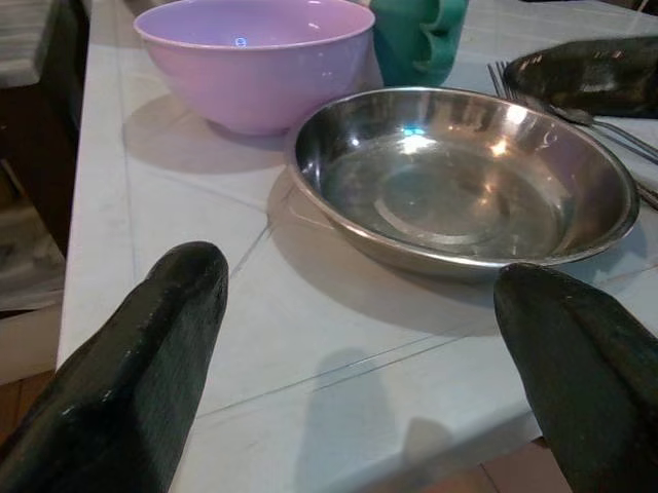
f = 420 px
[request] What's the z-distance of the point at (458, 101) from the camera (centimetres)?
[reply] 25.3 cm, roughly.
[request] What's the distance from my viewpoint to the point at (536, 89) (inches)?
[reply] I'd estimate 12.3 in.
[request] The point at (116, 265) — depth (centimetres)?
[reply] Somewhere near 18.1 cm.
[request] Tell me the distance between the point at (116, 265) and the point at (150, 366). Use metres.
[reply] Just about 0.139 m.
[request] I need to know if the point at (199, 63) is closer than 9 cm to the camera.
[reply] No.
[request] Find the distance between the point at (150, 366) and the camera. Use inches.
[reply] It's about 2.4 in away.
